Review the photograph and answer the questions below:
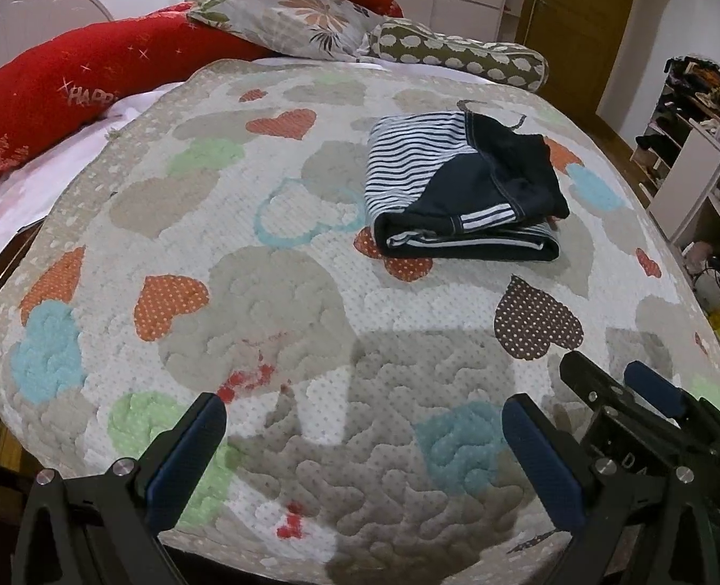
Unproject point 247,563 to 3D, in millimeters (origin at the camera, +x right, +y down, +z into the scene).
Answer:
(-58, 139, 117)

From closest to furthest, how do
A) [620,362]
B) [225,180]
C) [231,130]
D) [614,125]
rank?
1. [620,362]
2. [225,180]
3. [231,130]
4. [614,125]

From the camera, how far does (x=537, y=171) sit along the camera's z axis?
240mm

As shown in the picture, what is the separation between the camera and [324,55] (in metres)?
0.56

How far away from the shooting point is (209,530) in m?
0.12

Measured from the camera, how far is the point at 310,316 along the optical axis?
19.8 centimetres

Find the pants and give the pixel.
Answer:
(465,191)

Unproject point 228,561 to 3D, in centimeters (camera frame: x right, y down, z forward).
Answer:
(-6.9, 13.8, 11.6)

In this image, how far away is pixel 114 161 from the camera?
312 millimetres

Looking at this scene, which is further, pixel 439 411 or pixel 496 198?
pixel 496 198

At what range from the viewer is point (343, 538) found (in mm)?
132

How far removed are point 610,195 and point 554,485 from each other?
0.42 metres

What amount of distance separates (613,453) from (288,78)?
60.3 centimetres

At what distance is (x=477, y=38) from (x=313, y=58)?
1.68 m

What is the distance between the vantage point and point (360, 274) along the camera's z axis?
0.22 m

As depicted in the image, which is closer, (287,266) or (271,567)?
(271,567)

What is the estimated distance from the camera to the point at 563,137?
403 mm

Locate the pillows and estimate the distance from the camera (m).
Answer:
(293, 21), 0.508 m

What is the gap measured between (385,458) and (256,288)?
0.13 m
